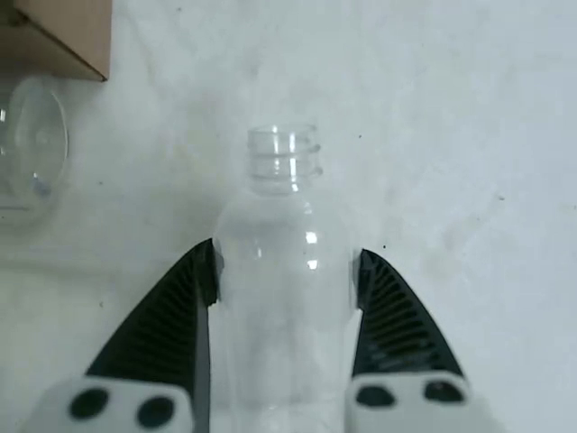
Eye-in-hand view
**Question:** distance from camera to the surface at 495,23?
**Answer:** Around 6.4 in.

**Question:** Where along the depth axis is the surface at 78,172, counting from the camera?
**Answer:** Around 5.8 in.

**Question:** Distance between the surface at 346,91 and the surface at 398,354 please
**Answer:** Around 4.1 in.

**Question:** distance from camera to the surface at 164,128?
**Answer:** Around 5.9 in.

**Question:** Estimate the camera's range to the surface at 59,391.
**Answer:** Around 3.0 in.

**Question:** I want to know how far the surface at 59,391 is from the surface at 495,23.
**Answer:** Around 7.4 in.

